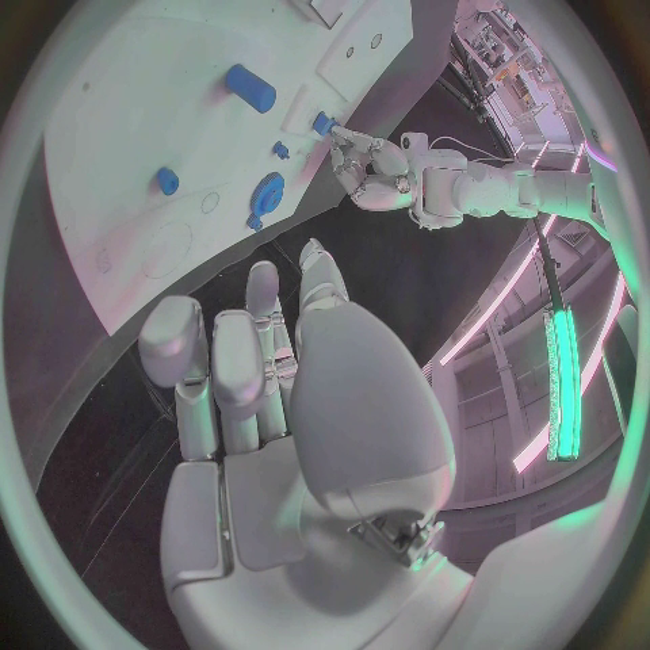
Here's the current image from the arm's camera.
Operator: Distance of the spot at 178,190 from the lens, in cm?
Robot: about 11.2 cm
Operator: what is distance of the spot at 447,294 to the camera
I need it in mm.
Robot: about 1027 mm
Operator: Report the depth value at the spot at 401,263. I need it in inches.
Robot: about 40.4 in
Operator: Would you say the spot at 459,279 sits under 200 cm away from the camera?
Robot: yes
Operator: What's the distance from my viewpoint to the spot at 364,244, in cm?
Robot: about 103.1 cm
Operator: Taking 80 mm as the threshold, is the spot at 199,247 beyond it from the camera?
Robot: yes
